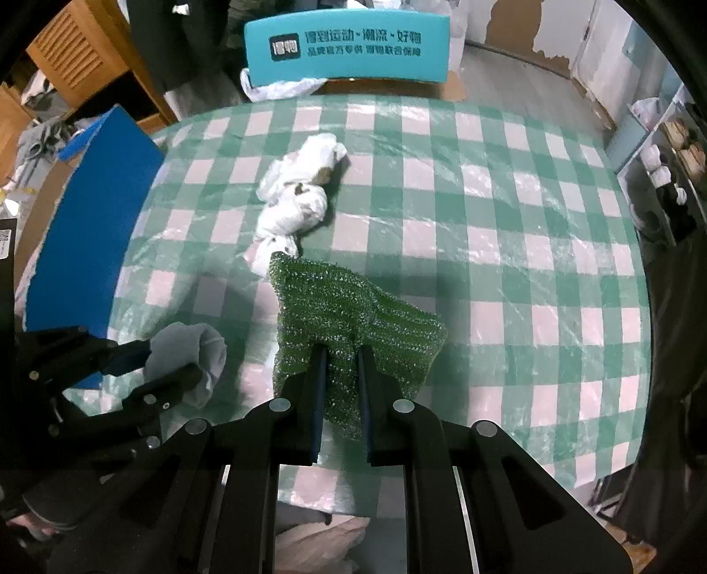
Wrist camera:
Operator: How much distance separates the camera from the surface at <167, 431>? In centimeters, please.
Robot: 17.6 centimeters
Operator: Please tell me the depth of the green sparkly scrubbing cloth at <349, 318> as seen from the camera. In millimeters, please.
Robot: 117 millimeters
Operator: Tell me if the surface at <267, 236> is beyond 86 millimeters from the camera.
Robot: Yep
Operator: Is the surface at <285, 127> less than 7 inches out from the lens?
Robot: Nope
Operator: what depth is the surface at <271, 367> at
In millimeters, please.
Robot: 202 millimeters
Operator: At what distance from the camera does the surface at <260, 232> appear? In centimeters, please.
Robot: 20.6 centimeters
